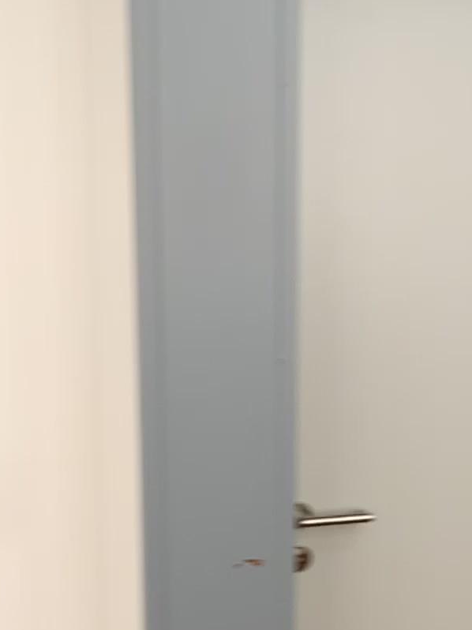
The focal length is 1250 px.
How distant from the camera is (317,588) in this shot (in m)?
2.40

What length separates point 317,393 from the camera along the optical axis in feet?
7.74

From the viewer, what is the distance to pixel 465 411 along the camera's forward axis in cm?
246

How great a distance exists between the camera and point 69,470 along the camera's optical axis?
2.22 metres

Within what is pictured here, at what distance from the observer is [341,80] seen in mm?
2317

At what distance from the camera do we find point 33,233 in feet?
7.14

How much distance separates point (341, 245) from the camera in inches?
92.4

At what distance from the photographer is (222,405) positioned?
1918mm

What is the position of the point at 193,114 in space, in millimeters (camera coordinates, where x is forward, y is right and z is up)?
(1832, -61, 284)

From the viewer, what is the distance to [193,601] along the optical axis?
1.91 m
